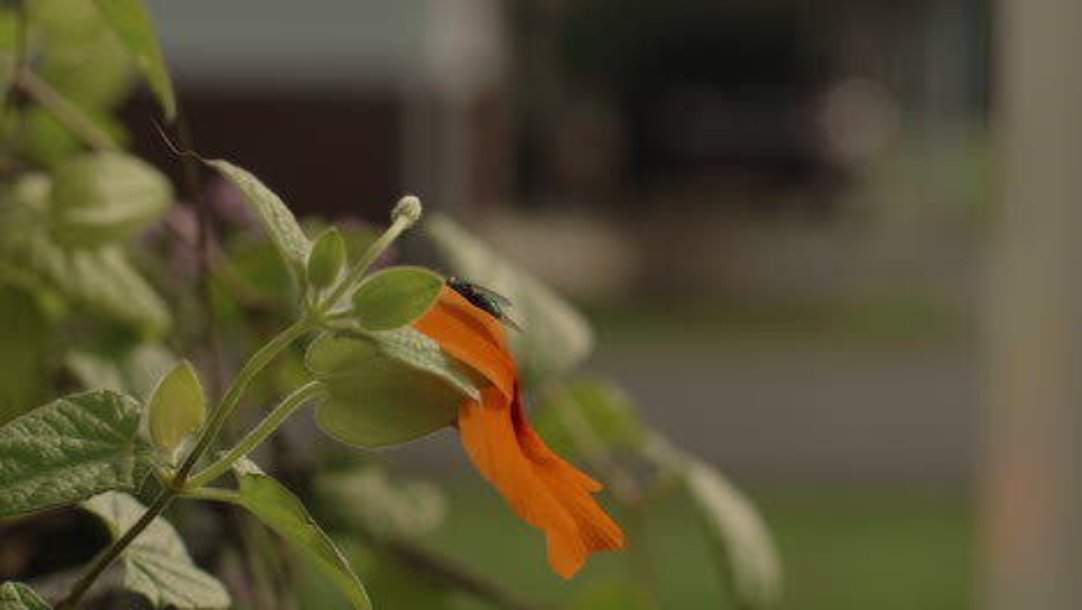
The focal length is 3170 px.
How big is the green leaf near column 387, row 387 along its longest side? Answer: approx. 1.7 centimeters
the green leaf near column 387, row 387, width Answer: approx. 1.1 centimeters
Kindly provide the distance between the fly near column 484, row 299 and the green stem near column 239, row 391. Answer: approx. 3.4 centimeters
